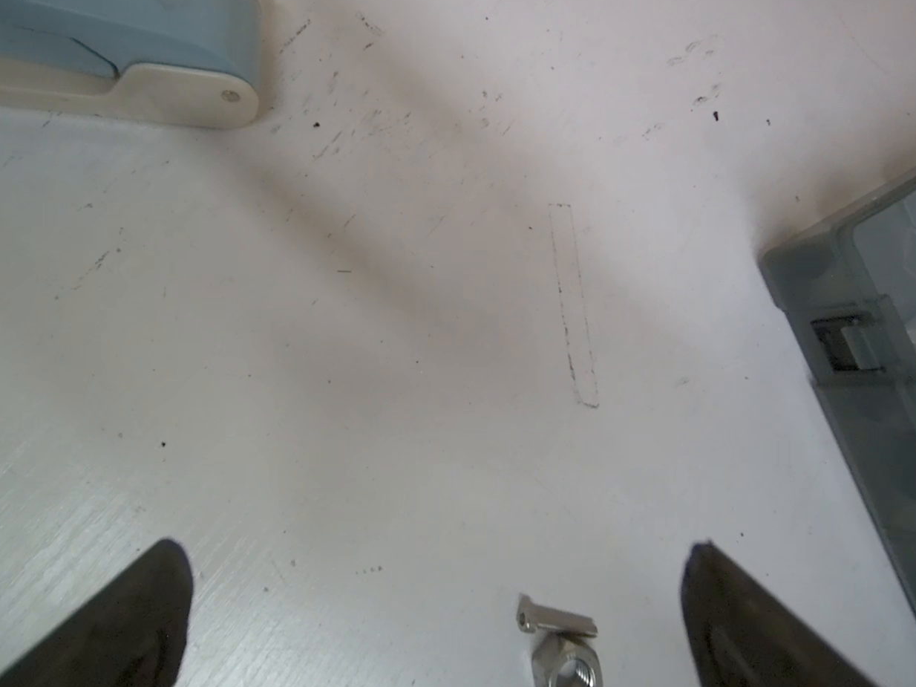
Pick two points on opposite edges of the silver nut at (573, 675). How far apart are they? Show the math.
True span: about 2.6 cm
Edge pixels: (535, 682), (600, 671)
Apparent span = sqrt((600 - 535)^2 + (682 - 671)^2) = 66 px
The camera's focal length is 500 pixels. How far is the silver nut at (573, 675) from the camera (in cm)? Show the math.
Depth = focal length * true span / apparent span = 500 * 2.6 / 66 = 19.7 cm
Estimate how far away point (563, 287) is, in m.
0.23
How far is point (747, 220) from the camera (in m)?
0.27
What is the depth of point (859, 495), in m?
0.26
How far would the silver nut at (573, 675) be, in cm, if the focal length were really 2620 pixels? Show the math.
Depth = focal length * true span / apparent span = 2620 * 2.6 / 66 = 103.2 cm
